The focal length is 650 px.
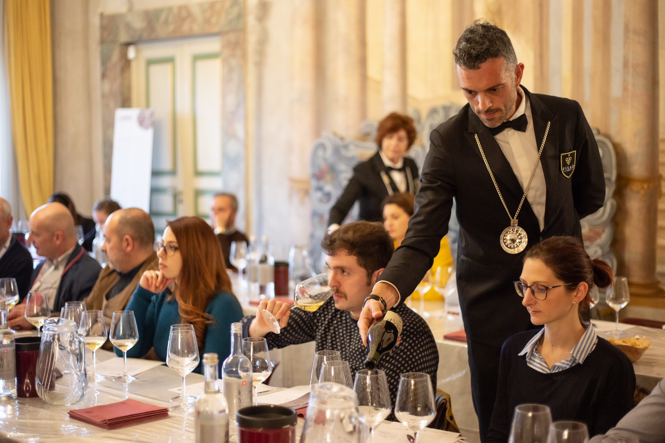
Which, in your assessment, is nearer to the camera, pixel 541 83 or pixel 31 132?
pixel 541 83

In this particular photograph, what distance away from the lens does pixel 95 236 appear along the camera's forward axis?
5.67m

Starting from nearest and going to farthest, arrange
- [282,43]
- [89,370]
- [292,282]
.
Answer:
[89,370] < [292,282] < [282,43]

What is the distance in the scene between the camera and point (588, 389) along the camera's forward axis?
5.67 feet

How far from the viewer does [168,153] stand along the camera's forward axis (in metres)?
7.88

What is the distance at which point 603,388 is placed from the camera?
1.72 meters

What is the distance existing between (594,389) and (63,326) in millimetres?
1468

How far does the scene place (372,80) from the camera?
631 cm

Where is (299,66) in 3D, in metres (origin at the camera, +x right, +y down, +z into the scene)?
(-0.33, -1.55, 6.53)

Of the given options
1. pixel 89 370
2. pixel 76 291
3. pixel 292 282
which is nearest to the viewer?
pixel 89 370

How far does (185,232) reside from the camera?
2.63 m

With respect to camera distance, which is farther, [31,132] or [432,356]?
[31,132]

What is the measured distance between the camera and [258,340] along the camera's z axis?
177cm

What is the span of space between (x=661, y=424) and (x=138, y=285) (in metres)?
2.12

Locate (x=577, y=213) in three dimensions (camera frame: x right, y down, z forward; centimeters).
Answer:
(78, -3, 209)

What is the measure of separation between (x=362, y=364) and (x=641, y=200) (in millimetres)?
3203

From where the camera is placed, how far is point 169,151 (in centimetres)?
788

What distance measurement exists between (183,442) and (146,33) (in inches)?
273

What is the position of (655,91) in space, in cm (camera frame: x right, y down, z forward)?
(221, -89, 447)

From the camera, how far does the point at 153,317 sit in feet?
9.09

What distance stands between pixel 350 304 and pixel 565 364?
0.69 meters

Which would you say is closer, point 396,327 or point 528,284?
point 396,327

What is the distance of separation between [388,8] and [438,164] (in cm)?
444
